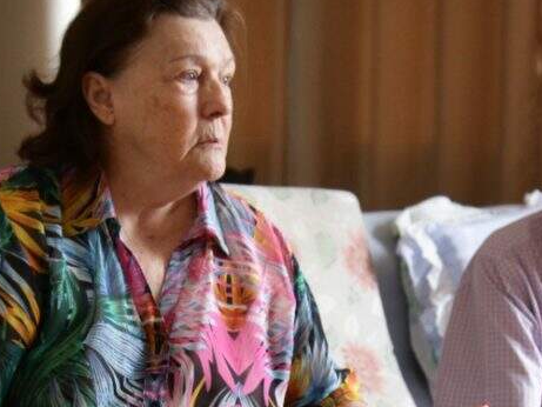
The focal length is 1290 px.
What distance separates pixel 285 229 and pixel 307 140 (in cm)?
161

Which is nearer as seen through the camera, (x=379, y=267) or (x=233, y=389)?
(x=233, y=389)

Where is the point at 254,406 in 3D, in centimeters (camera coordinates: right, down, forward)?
(-2, 23, 146)

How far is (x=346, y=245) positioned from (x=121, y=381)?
119 cm

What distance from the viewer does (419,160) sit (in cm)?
377

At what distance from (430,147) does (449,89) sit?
0.19 m

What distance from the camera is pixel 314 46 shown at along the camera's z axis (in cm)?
404

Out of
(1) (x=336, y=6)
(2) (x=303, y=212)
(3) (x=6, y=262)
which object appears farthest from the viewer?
(1) (x=336, y=6)

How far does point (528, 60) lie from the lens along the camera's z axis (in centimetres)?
350

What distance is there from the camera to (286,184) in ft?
13.5

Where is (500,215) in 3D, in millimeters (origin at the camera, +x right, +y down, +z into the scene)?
(500, 27, 2805)

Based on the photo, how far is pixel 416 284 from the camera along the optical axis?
2558 millimetres

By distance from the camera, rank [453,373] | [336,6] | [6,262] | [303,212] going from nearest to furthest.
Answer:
1. [6,262]
2. [453,373]
3. [303,212]
4. [336,6]

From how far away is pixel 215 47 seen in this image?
1.47 m

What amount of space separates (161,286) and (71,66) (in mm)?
268

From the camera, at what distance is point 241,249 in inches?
59.8

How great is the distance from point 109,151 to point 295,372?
1.13ft

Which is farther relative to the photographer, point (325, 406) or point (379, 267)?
point (379, 267)

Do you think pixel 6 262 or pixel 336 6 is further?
pixel 336 6

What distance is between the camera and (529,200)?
2.93 metres

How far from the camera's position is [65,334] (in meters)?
1.36

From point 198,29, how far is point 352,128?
8.17ft

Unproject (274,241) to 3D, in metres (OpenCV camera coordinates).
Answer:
(0.00, 0.05, 1.58)
